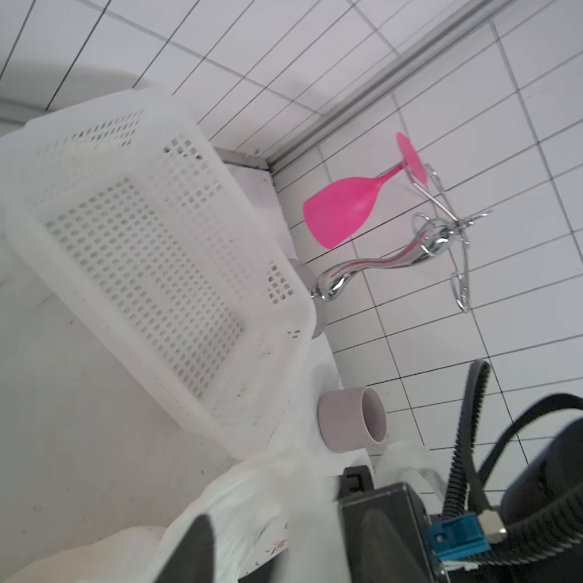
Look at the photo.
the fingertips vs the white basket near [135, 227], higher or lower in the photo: lower
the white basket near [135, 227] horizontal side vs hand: left
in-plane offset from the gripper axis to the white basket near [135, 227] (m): left 0.173 / down 0.042
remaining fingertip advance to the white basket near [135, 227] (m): 0.413
